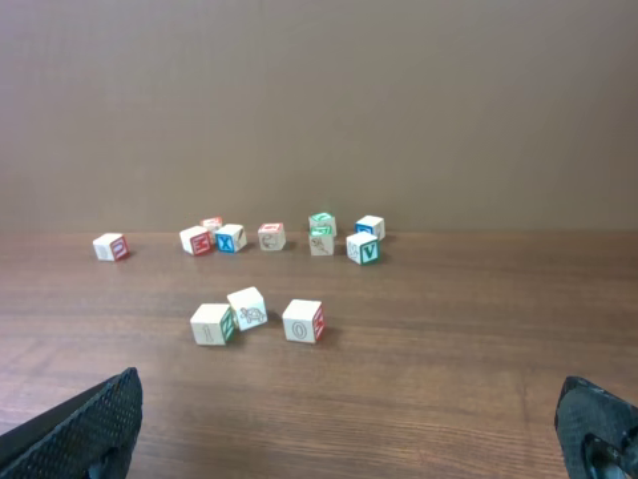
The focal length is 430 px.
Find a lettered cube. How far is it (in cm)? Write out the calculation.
Pixel: (245, 300)
Opposite edges: (243, 291), (254, 326)
Apparent span = sqrt((254 - 243)^2 + (326 - 291)^2) = 37 px
True span ≈ 3.8 cm
Distance = focal length * true span / apparent span = 430 * 3.8 / 37 = 44.2 cm
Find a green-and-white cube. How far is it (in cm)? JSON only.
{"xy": [363, 244], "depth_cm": 54.1}
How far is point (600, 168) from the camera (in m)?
0.551
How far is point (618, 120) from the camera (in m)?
0.522
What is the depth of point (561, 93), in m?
0.520
